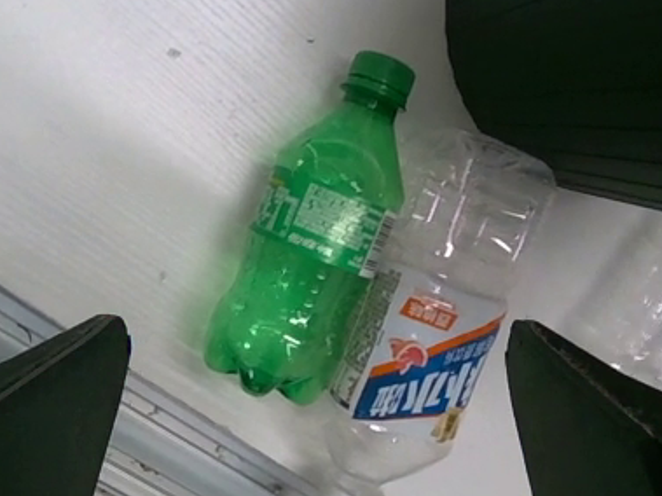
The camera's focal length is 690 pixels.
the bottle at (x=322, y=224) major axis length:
162 millimetres
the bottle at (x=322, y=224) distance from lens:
290 millimetres
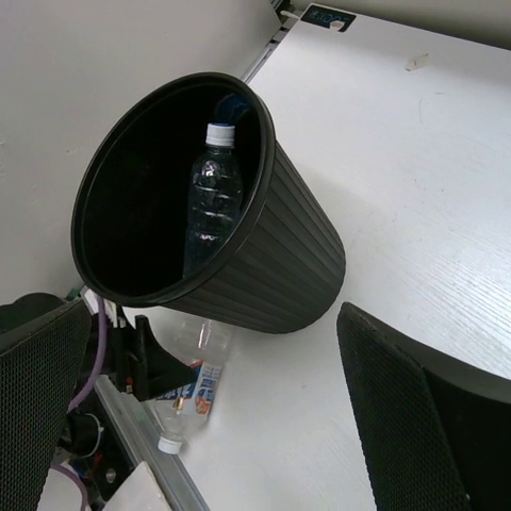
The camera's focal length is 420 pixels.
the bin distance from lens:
408 millimetres
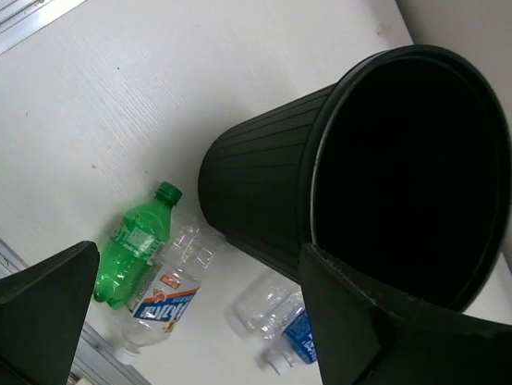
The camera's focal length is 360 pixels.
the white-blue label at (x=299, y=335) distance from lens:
543 millimetres
